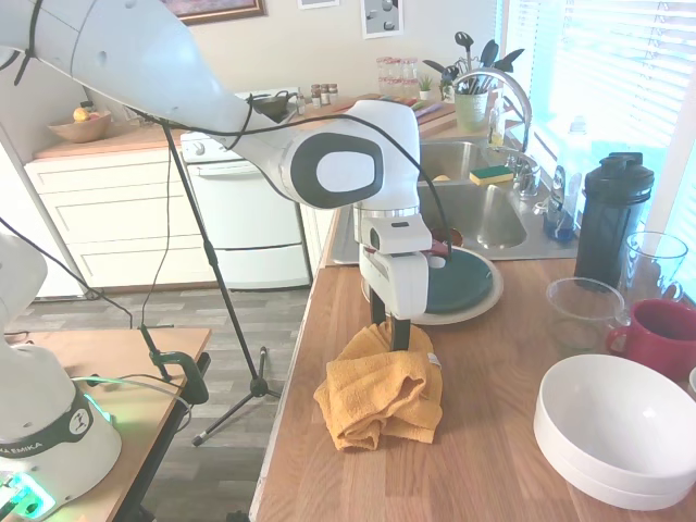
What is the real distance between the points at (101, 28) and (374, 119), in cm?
27.7
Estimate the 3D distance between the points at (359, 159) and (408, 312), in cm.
18.6
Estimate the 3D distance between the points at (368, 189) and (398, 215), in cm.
5.9
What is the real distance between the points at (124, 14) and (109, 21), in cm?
1.4
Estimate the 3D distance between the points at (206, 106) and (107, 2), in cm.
15.0
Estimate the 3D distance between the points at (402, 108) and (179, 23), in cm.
25.0
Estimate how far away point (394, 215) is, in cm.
52.6
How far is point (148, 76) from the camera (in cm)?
39.4
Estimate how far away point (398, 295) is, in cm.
49.4
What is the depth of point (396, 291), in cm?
49.4
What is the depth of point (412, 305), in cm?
50.0
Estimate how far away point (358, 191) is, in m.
0.487
